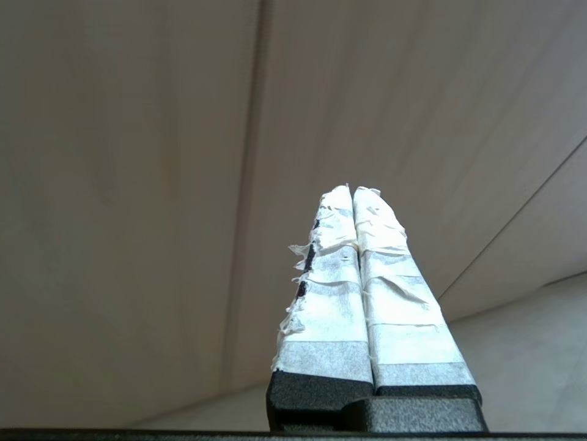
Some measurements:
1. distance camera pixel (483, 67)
That's 30.3 centimetres.
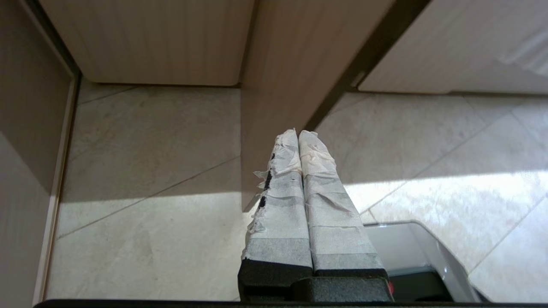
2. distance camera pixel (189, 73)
That's 78.7 centimetres.
